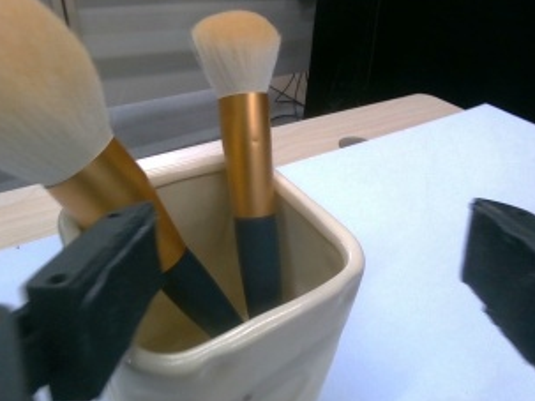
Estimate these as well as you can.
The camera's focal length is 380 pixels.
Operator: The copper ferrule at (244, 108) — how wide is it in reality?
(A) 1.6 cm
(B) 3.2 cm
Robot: A
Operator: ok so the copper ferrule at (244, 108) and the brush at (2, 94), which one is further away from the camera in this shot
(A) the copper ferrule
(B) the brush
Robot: A
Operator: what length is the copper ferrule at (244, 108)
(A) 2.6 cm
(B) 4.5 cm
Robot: B
